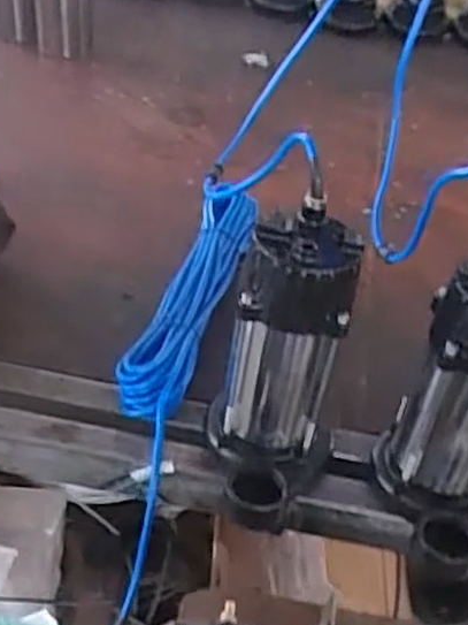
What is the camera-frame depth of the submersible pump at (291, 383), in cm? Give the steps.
Opposite edges: (308, 194), (250, 527)
Real size across the view ≈ 28.2 cm
Apparent size = √((308 - 250)² + (527 - 194)²) = 338 px
Focal length ≈ 810 px
Distance from the camera = focal length · real size / apparent size = 810 · 28.2 / 338 = 67.6 cm
